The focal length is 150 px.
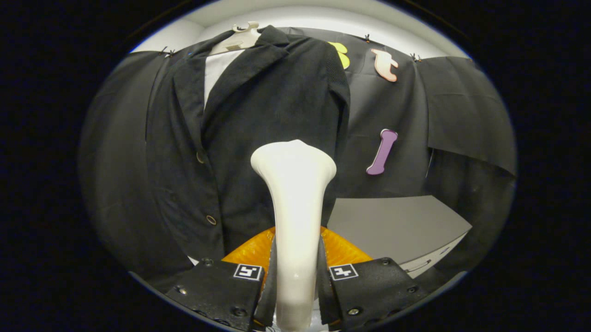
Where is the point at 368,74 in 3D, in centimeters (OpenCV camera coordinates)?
(36.2, -56.5, 56.0)

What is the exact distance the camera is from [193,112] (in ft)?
0.602

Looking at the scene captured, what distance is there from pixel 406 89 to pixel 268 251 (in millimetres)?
1019

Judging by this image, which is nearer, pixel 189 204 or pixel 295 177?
pixel 295 177

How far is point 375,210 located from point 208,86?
21.44 inches

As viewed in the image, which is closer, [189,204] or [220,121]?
[220,121]

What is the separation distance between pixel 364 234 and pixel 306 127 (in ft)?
0.968

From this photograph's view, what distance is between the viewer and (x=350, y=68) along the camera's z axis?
557 mm

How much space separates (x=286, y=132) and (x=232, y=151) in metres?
0.089

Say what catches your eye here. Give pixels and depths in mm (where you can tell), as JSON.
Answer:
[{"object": "grey table", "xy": [397, 226], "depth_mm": 303}, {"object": "black jacket", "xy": [258, 115], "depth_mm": 202}, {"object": "pale hanger", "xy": [240, 39]}, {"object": "white shirt", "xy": [219, 69], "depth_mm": 177}, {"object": "white garment steamer", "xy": [294, 207], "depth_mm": 117}]

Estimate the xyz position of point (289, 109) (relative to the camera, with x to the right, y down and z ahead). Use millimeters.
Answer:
(-15, -100, 202)

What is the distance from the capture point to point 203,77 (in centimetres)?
18.0

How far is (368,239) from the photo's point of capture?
0.896ft

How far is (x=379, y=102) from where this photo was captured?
24.31 inches

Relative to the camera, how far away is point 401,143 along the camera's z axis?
70.5cm

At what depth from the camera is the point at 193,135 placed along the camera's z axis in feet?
0.618

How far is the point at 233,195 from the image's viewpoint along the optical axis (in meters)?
0.219
